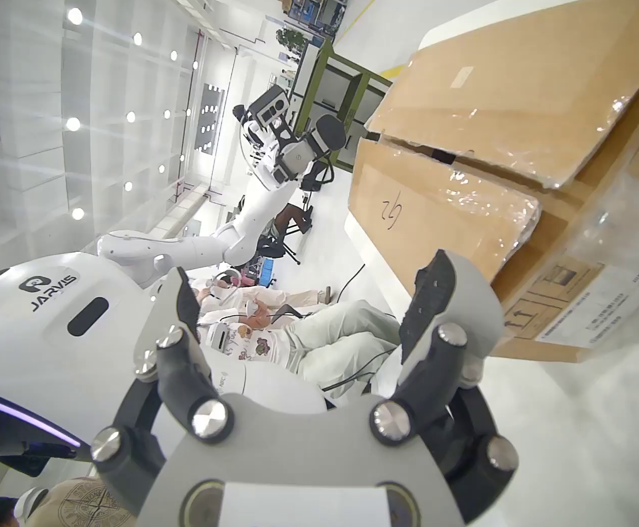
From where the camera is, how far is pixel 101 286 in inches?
13.40

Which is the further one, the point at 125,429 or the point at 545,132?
the point at 545,132

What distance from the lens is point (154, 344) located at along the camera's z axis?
0.258 ft

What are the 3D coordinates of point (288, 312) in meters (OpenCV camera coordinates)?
(-0.184, 0.273, 1.313)

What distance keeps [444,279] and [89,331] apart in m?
0.426

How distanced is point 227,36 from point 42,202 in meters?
5.251

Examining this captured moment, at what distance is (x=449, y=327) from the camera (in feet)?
0.247

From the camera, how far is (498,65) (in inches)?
6.86

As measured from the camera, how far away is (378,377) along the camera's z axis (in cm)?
89.4

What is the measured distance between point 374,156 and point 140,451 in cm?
37.1

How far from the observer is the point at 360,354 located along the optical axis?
0.902m

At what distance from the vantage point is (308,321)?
1122 millimetres

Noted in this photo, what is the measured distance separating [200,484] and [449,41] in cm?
38.0

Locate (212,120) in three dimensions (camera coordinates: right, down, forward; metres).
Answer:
(-2.759, -3.612, 5.779)

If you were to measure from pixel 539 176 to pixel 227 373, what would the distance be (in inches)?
18.91

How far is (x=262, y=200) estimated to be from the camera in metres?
0.574

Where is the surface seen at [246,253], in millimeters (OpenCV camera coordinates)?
(-218, -26, 690)

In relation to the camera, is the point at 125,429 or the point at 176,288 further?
the point at 176,288

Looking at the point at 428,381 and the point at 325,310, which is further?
the point at 325,310

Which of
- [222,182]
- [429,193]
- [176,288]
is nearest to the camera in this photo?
[176,288]

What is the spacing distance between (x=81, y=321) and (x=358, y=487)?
41.6 cm

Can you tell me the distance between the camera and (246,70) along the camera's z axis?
5421 mm

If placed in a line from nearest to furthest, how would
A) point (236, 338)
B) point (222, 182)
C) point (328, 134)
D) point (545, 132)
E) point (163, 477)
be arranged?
point (163, 477), point (545, 132), point (328, 134), point (236, 338), point (222, 182)
